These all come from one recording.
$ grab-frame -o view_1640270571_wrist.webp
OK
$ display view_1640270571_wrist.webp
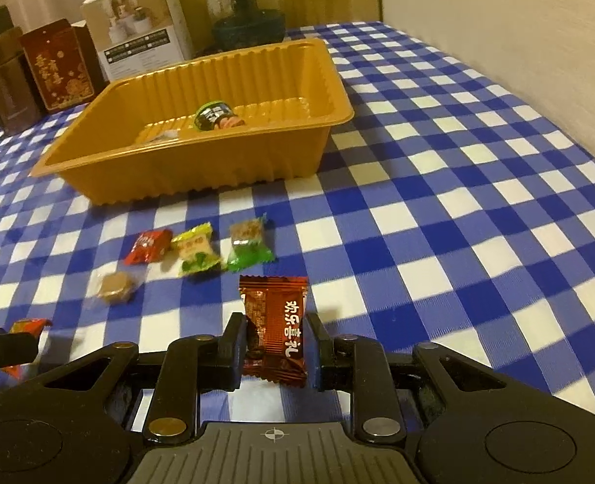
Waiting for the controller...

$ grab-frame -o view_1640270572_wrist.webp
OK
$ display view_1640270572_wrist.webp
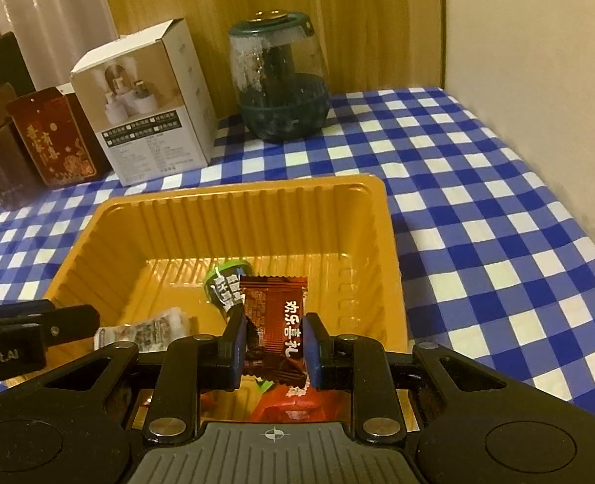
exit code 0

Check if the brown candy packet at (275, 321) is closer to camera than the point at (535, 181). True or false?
true
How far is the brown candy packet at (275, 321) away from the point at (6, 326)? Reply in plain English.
Looks like 10.9 cm.
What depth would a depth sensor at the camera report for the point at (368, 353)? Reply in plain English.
It's roughly 8.5 cm from the lens.
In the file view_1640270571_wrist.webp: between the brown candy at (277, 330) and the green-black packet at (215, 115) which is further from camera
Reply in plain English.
the green-black packet
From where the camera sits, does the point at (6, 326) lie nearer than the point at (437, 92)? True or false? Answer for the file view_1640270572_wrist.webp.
true
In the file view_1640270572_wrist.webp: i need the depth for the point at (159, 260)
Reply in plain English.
The depth is 35.1 cm.
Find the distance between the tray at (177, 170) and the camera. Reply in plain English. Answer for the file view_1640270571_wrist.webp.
Maybe 27.6 cm.
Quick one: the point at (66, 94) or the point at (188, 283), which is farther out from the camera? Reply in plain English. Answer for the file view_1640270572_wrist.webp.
The point at (66, 94), it's more distant.
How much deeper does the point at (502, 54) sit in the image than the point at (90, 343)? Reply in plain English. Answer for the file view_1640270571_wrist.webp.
About 16.2 cm further away.
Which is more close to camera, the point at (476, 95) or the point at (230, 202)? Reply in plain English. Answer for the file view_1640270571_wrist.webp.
The point at (230, 202).
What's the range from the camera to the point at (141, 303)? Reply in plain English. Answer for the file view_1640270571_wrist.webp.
Looks like 22.4 cm.
